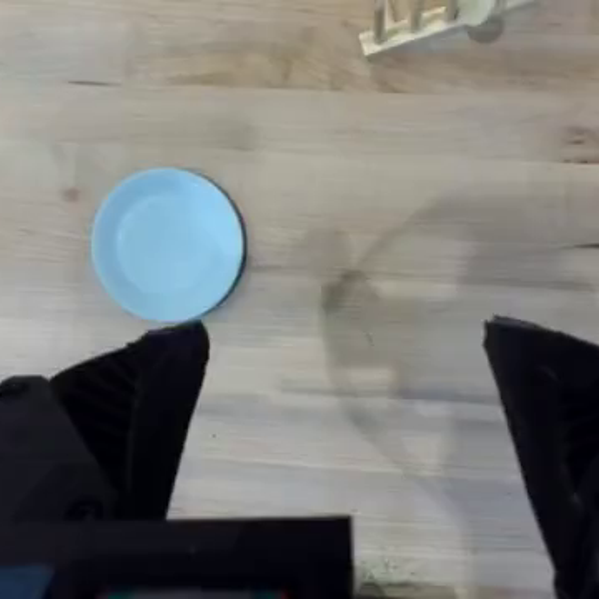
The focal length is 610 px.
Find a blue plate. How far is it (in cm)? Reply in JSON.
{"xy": [165, 235], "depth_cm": 45.5}
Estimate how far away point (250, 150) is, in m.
0.45
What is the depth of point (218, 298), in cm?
45.1
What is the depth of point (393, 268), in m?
0.45
